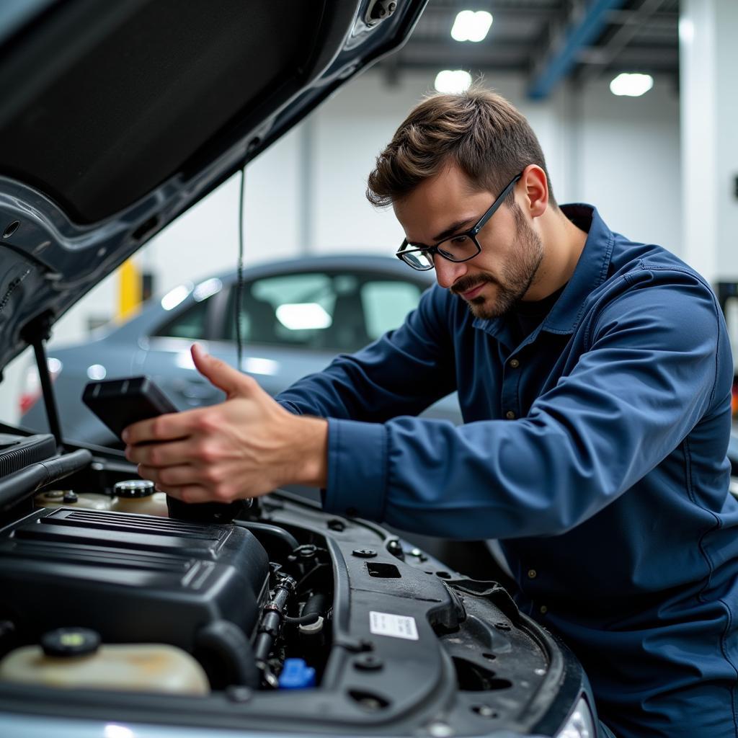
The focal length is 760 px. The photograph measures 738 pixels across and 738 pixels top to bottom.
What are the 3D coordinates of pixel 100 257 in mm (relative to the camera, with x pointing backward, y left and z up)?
(-1668, 592, 246)

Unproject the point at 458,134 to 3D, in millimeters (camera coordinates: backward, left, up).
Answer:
(-1336, -159, 414)

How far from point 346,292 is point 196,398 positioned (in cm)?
77

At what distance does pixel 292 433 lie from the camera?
2.87 feet

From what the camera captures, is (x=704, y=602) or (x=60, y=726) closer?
(x=60, y=726)

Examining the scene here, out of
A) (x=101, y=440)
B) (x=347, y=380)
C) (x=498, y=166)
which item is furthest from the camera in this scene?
(x=101, y=440)

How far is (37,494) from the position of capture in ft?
4.55

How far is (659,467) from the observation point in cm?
121

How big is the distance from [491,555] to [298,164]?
720cm

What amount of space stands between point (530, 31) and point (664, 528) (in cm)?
813

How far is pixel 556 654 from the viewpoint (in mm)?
1053

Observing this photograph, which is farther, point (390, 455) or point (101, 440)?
point (101, 440)

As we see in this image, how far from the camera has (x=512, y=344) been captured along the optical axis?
58.1 inches

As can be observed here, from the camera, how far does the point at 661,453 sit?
1048mm

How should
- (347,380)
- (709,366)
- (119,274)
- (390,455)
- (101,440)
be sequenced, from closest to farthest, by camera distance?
1. (390,455)
2. (709,366)
3. (347,380)
4. (101,440)
5. (119,274)

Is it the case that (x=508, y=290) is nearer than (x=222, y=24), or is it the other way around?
(x=222, y=24)

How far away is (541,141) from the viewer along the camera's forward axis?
8.86 metres

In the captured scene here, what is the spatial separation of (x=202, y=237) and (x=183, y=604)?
822cm

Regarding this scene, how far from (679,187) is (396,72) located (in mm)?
3674

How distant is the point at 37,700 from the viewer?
710 millimetres

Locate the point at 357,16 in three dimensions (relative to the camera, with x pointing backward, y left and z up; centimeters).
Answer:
(-129, 2, 60)

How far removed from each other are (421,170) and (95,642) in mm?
902

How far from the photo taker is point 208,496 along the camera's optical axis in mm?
882
